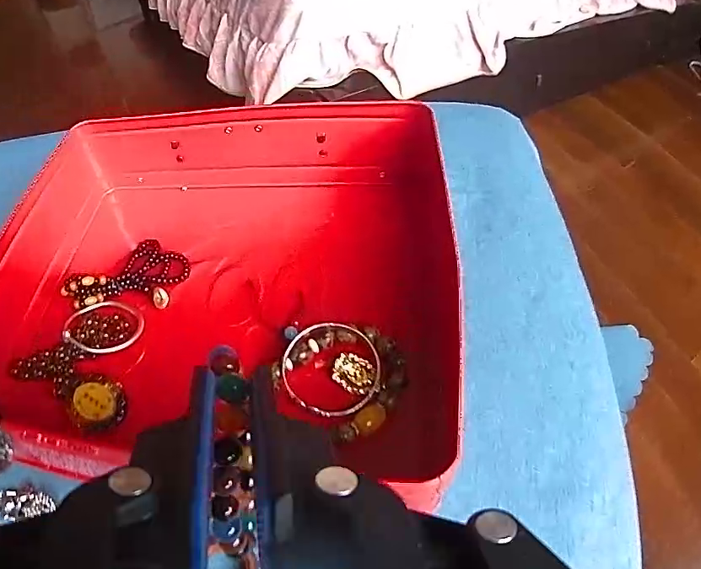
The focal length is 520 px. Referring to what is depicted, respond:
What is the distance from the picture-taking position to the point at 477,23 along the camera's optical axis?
3.134 feet

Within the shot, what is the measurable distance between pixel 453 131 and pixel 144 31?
6.818 feet

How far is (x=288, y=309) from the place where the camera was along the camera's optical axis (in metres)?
0.294

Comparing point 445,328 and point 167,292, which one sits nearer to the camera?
point 445,328

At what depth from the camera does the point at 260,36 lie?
883 millimetres

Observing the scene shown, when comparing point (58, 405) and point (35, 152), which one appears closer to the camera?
point (58, 405)

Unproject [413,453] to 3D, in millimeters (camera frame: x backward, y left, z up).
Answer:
(-235, -32, -78)

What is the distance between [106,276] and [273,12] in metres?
0.704

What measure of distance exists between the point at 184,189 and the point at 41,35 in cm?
254.5

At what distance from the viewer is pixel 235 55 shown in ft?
3.210

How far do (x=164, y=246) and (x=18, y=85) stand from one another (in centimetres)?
204.7

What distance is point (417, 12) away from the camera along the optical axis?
2.926 feet

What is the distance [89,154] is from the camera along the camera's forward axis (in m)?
0.334

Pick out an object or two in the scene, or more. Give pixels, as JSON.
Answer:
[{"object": "multicolour bead bracelet", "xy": [229, 463]}, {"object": "pendant necklace", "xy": [95, 403]}]

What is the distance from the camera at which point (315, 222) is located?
1.104 feet

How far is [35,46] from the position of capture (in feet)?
6.555

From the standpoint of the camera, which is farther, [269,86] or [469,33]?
[469,33]

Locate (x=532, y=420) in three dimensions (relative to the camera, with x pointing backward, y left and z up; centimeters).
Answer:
(-24.8, -9.5, -6.8)
